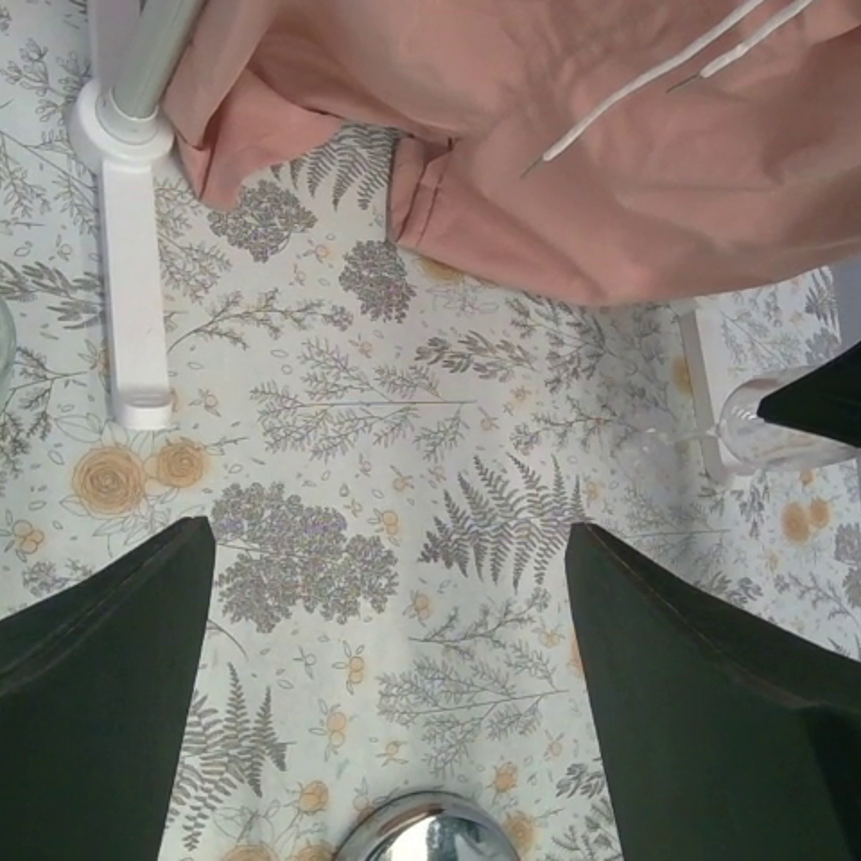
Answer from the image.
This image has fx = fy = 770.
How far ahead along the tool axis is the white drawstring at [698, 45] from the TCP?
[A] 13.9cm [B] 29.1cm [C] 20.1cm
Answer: [B]
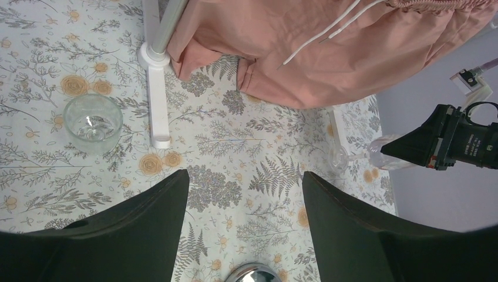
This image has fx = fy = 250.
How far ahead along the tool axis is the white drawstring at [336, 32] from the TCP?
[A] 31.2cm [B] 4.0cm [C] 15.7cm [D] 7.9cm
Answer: [A]
